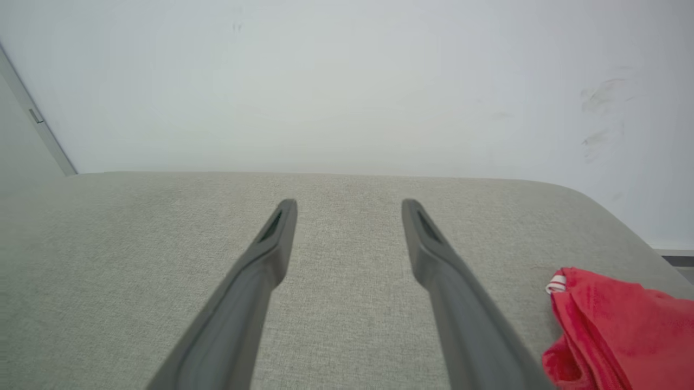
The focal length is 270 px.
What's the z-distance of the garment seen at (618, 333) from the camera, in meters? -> Roughly 0.177 meters from the viewpoint.
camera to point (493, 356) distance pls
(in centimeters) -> That's 5.5 centimeters.
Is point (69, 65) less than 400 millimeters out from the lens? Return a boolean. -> false
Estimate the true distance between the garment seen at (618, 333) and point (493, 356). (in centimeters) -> Close to 21.4 centimeters.
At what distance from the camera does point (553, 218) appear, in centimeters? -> 35.2 centimeters.
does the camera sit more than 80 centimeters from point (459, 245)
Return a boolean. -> false
